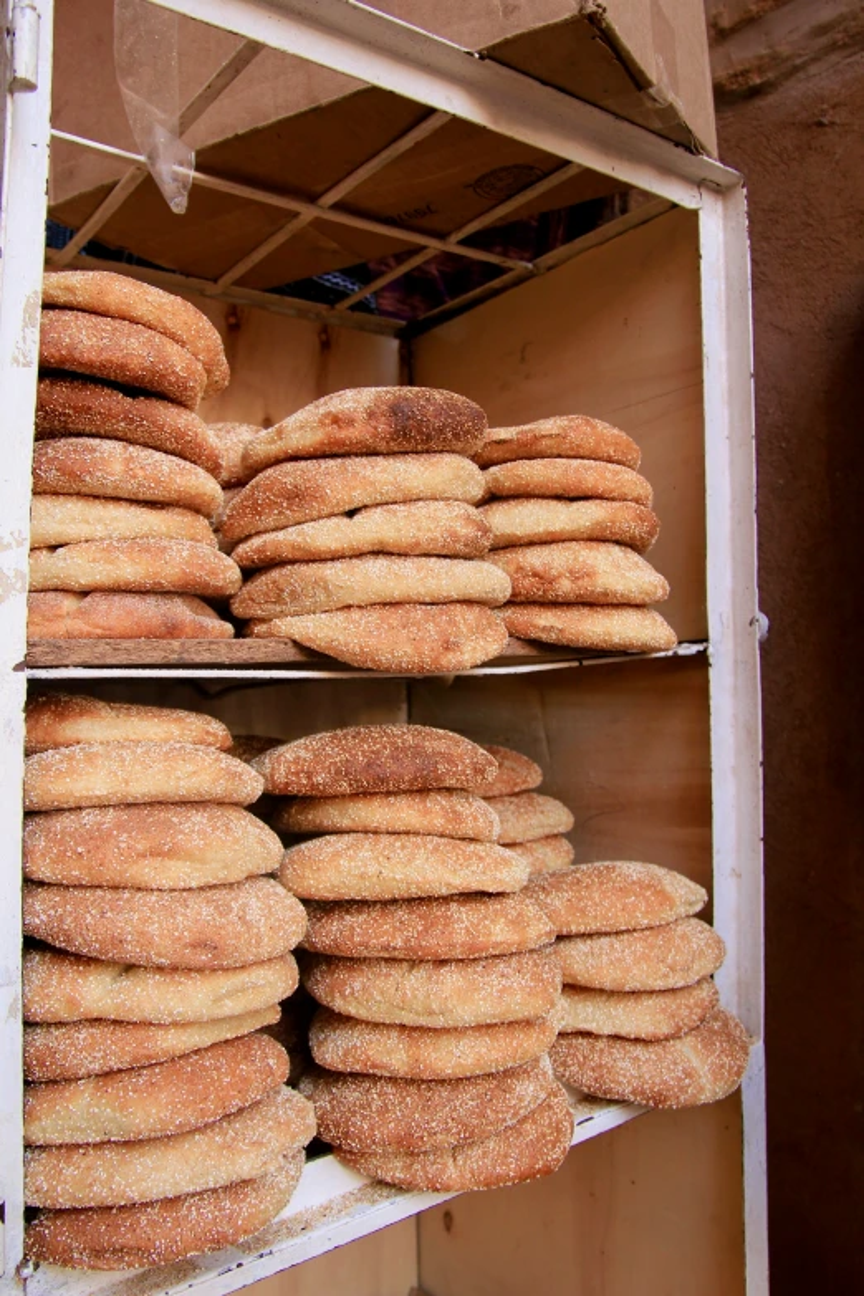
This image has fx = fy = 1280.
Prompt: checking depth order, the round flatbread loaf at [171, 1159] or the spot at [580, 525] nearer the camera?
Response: The round flatbread loaf at [171, 1159]

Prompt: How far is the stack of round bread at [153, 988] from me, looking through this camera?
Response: ~82.8 centimeters

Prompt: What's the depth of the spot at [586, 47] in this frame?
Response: ~97.2 centimeters

